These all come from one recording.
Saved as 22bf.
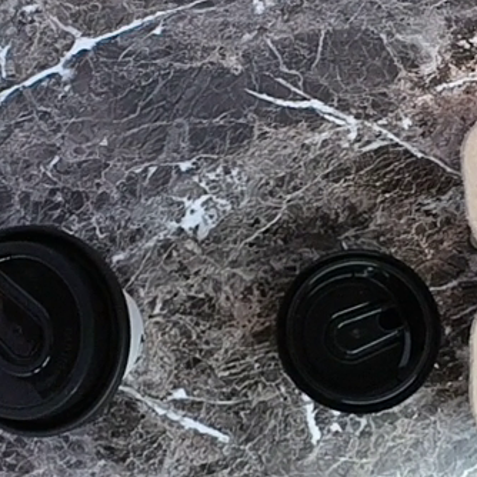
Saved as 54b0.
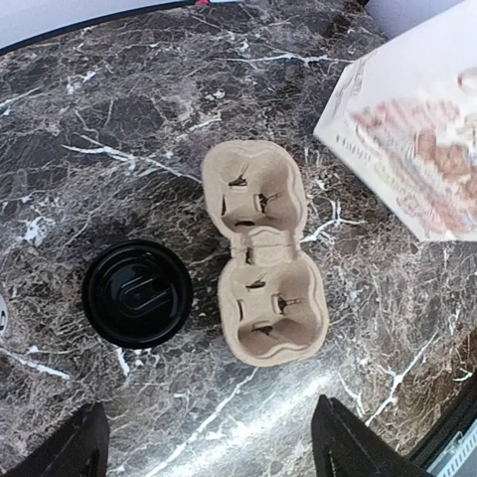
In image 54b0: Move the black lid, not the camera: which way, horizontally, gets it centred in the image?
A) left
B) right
B) right
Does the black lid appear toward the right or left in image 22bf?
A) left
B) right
B) right
